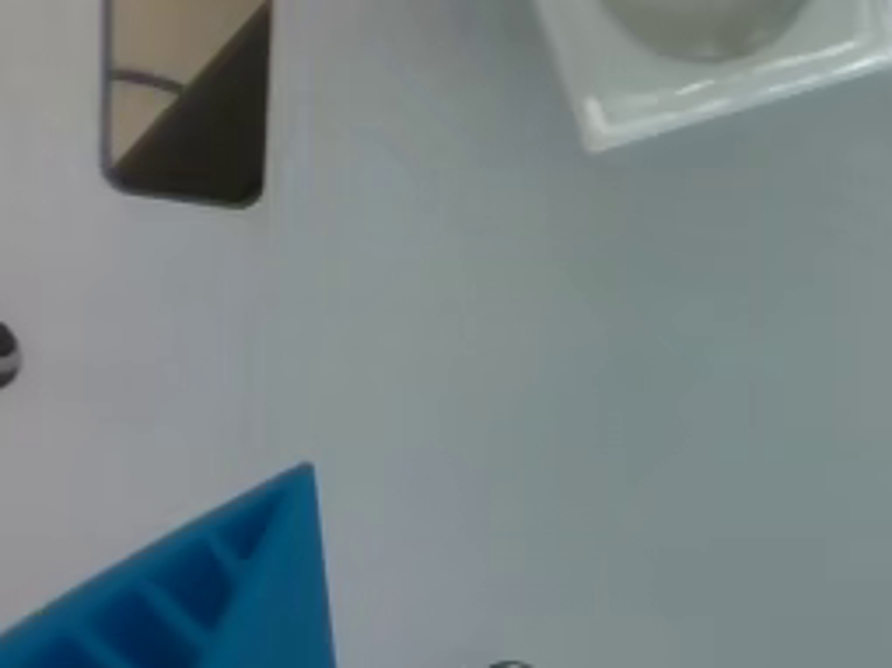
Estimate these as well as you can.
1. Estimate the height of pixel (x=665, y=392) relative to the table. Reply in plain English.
It's 0.0 cm up.
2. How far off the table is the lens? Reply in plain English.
The camera is at 40.4 cm.
